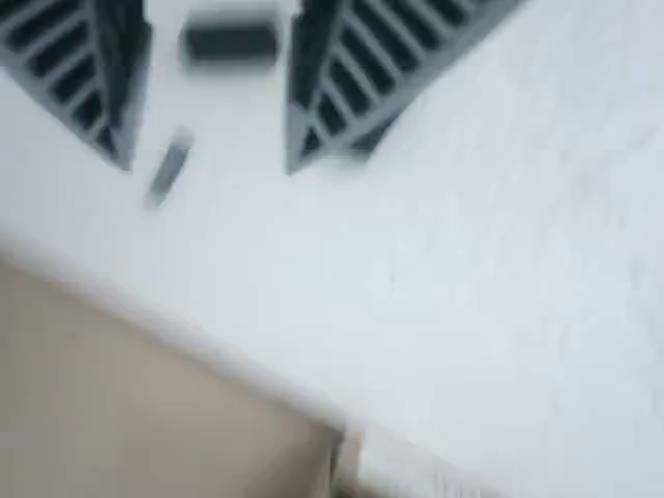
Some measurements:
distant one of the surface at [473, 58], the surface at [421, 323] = The surface at [473, 58].
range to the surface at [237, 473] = 0.32 metres.
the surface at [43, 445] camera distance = 0.32 metres.
